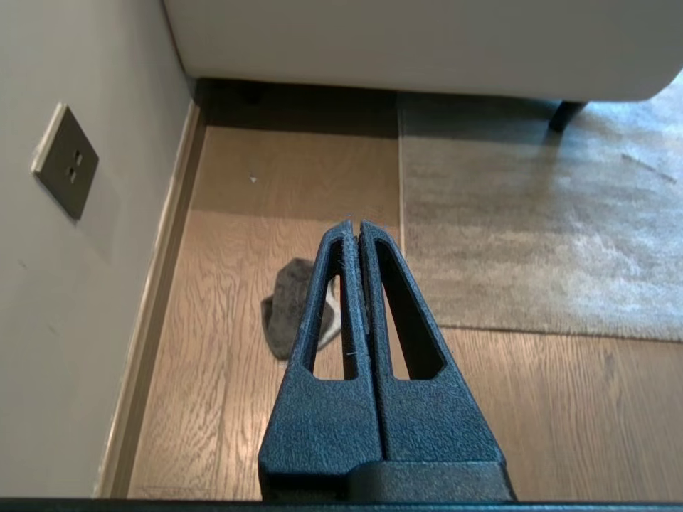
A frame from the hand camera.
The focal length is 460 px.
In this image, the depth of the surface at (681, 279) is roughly 86.8 cm.
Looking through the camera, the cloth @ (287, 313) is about 74.5 cm away.
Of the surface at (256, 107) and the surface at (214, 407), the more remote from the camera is the surface at (256, 107).
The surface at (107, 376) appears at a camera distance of 59.3 cm.
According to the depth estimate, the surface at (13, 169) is 37.7 cm from the camera.
